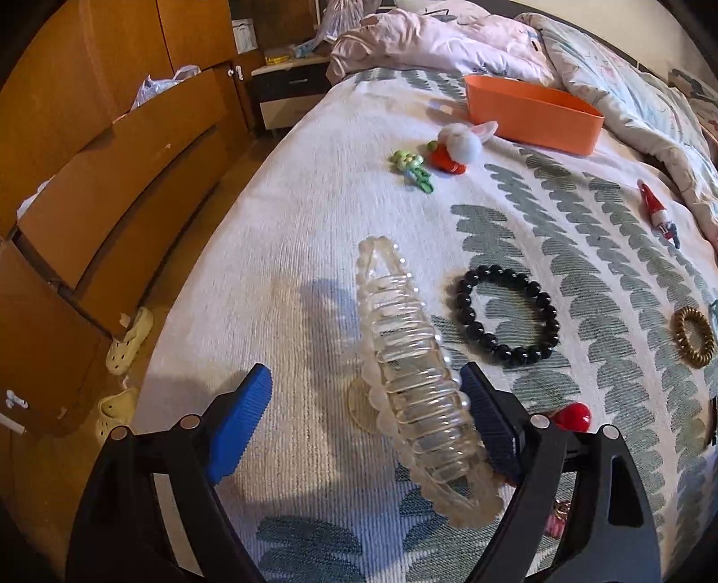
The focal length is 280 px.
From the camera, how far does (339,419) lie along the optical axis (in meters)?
0.109

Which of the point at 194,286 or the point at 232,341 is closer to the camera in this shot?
the point at 232,341

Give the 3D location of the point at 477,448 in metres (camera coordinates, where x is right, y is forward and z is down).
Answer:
(0.036, 0.070, 0.048)

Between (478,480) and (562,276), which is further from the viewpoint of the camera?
(562,276)

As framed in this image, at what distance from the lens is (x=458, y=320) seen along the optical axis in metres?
0.138

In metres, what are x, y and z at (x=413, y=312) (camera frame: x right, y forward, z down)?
(0.020, 0.102, 0.007)

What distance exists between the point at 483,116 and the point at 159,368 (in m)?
0.412

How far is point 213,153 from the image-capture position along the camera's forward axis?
833 millimetres

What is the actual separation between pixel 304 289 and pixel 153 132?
752 millimetres

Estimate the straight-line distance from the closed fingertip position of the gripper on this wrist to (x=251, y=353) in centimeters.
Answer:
5.6

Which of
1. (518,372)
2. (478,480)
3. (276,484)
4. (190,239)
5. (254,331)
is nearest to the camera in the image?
(478,480)

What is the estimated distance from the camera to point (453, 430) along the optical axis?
0.075m

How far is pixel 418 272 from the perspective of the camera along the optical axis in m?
0.155

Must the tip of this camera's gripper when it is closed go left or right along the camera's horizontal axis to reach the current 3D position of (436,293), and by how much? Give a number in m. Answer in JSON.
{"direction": "right", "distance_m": 0.041}

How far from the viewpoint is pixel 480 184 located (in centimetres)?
21.0

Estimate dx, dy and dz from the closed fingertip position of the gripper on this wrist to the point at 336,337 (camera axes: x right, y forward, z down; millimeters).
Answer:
(-11, 1, -13)

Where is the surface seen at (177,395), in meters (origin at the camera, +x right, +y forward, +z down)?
(-0.106, 0.128, 0.060)

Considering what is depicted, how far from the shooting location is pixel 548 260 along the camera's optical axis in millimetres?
159

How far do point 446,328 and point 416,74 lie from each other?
2.208ft

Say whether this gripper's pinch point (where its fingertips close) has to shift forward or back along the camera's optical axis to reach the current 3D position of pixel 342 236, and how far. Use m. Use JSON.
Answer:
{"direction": "forward", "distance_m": 0.041}

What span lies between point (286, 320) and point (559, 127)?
36.5cm

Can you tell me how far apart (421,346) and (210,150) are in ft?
3.487

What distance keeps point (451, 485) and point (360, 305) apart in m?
0.071

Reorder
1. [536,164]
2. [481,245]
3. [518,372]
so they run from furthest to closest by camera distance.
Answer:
[536,164] > [481,245] > [518,372]

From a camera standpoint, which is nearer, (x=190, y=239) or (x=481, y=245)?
(x=481, y=245)

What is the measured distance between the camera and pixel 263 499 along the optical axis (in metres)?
0.088

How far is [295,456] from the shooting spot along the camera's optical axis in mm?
100
